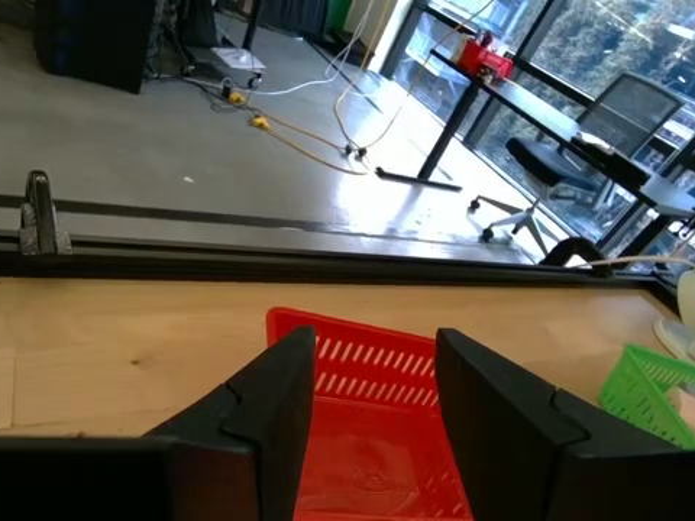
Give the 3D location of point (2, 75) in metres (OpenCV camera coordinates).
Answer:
(-1.580, -0.844, 2.070)

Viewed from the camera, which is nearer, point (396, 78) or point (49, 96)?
point (49, 96)

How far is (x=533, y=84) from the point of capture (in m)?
3.779

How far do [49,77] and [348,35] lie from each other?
3.518 metres

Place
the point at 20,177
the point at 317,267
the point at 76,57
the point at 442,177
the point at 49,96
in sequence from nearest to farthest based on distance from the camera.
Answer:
the point at 317,267 → the point at 20,177 → the point at 49,96 → the point at 76,57 → the point at 442,177

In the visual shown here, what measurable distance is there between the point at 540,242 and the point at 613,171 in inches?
43.90

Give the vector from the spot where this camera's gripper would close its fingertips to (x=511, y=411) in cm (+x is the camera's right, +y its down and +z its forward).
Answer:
(1.8, 0.2, -4.1)

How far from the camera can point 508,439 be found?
70 mm

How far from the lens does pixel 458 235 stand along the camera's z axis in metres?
2.809

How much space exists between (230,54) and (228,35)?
1.750ft

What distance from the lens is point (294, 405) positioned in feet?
0.256

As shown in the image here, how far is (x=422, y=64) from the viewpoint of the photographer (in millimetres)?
4556

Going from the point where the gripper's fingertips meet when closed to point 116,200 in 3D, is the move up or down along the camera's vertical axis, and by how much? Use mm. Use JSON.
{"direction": "up", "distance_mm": 247}

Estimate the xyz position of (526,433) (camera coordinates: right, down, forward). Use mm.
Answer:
(25, 24, 65)

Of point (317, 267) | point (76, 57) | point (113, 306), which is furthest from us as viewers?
point (76, 57)

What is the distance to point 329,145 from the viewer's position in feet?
10.052

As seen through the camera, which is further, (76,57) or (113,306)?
(76,57)

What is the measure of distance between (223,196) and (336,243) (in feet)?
1.807

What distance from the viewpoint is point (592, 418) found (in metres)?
0.065

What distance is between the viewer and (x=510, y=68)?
2652mm

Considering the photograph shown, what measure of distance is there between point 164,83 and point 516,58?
276.7 centimetres

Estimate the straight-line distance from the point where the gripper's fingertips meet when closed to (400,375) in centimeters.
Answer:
19.5

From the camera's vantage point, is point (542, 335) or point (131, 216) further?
point (131, 216)

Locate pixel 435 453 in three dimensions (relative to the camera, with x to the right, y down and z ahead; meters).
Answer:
(0.055, 0.122, 0.296)

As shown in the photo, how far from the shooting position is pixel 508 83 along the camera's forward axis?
103.75 inches

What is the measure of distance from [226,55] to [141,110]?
104.2 cm

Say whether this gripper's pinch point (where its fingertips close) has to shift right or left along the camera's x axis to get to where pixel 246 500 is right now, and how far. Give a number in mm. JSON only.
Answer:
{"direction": "left", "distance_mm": 18}
